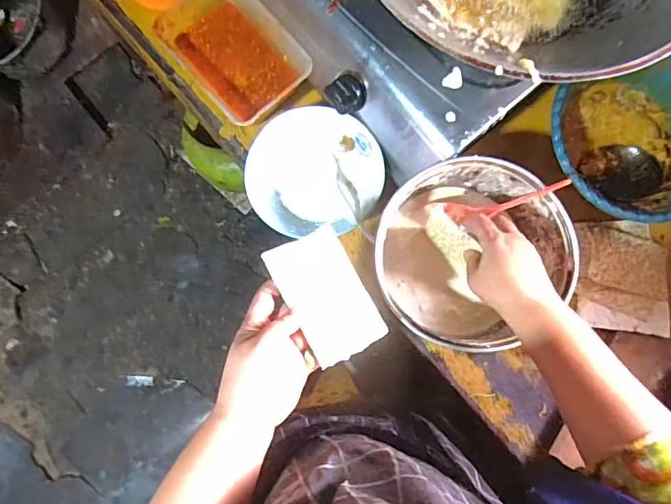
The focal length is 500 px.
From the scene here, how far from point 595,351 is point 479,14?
1.114 feet

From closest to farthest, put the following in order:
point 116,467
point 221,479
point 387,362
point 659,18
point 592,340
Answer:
point 221,479 → point 592,340 → point 659,18 → point 387,362 → point 116,467

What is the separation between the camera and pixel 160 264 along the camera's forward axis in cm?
129.3

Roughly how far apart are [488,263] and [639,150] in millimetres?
300

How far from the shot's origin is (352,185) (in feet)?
2.044

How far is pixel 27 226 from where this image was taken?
1.280 meters

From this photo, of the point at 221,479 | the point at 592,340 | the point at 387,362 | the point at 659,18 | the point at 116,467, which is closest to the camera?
the point at 221,479

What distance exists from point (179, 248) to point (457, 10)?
98.6cm

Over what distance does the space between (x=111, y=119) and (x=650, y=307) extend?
1292mm

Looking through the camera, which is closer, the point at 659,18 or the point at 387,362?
the point at 659,18

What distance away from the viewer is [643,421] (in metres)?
0.372

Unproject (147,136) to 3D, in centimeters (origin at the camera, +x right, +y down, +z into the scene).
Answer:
(-49.9, -30.6, 133.0)

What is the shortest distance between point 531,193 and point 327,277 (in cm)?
25.1

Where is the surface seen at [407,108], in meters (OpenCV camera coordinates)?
(0.080, -0.158, 0.555)

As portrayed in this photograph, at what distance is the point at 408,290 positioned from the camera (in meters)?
0.612

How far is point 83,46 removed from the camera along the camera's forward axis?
1305mm

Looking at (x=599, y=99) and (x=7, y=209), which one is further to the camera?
(x=7, y=209)

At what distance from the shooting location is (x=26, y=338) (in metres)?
1.228

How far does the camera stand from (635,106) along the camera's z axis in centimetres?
64.6

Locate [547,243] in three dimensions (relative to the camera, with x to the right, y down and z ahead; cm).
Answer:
(24.1, -1.0, 56.9)

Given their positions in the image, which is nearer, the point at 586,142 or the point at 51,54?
the point at 586,142

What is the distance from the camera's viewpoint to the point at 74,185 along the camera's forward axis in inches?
51.72

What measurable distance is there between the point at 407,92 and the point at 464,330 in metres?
0.289
